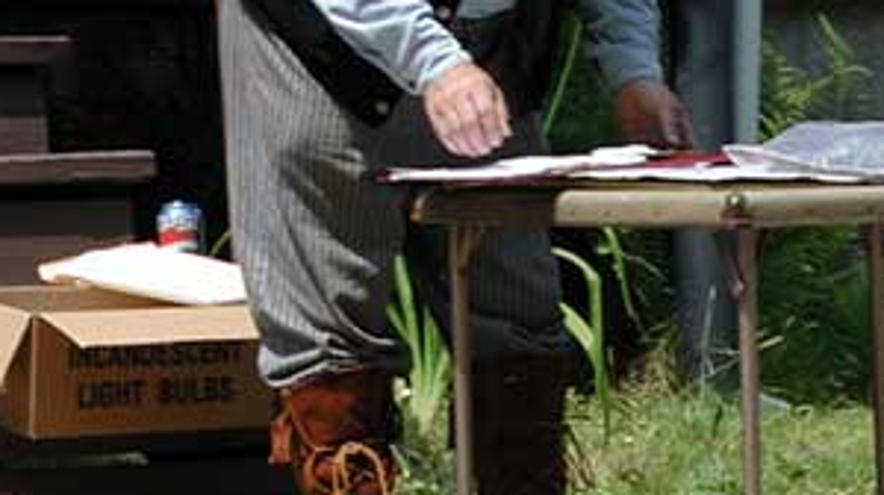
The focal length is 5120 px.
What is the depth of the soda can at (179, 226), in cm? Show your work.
Opposite edges: (179, 199), (179, 251)
Actual span: about 8.5 cm
Span in the image = 251 - 199 = 52 px
Distance = focal length * actual span / span in the image = 5120 * 8.5 / 52 = 836.9 cm
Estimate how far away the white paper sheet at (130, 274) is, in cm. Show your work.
Opposite edges: (39, 266), (245, 301)
Actual span: about 32.3 cm
Span in the image = sqrt((245 - 39)^2 + (301 - 266)^2) = 209 px
Distance = focal length * actual span / span in the image = 5120 * 32.3 / 209 = 791.3 cm
